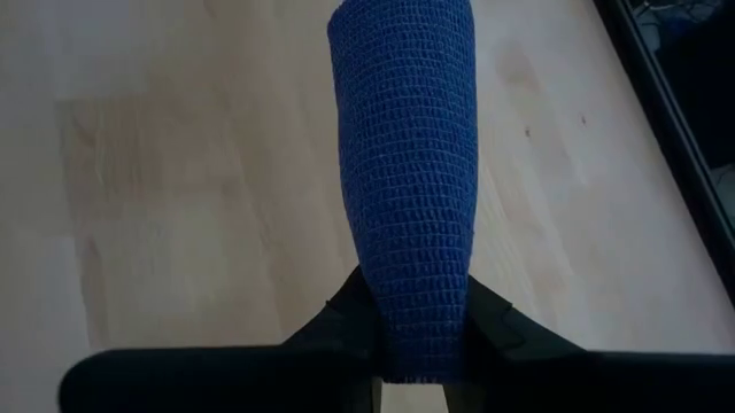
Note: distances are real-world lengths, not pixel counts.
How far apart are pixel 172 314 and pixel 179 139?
98mm

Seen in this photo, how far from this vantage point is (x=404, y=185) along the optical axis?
2.93 inches

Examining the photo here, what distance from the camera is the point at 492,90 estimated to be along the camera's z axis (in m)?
0.31

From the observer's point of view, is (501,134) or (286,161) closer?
(286,161)

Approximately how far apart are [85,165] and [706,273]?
487 mm

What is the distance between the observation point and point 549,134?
12.51 inches

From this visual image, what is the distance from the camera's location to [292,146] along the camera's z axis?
235mm

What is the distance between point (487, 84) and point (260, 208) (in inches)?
8.41

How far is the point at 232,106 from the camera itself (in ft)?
0.75

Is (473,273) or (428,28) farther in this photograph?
(473,273)

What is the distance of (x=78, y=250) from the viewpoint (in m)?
0.18

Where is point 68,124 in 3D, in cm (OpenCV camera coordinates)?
(-16.1, -4.5, 19.5)

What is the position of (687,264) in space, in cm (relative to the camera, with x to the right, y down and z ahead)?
(28.6, 5.1, 33.2)

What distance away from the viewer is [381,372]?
7.1cm

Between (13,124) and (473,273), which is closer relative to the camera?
(13,124)

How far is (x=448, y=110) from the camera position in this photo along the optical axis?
0.08 metres

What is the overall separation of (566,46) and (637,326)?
0.26 meters

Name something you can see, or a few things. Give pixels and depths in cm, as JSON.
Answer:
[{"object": "bandage", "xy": [404, 172], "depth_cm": 7.5}]
